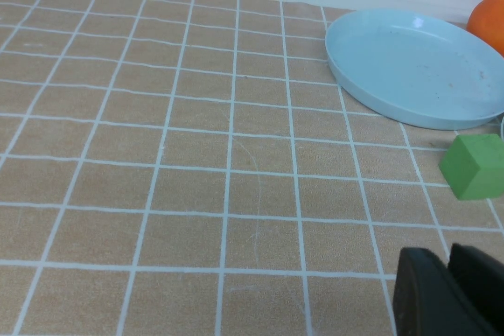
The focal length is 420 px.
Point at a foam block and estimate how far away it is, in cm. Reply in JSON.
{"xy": [477, 165], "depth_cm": 28.7}
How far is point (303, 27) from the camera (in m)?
0.451
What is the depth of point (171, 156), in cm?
29.6
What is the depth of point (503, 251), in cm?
28.0
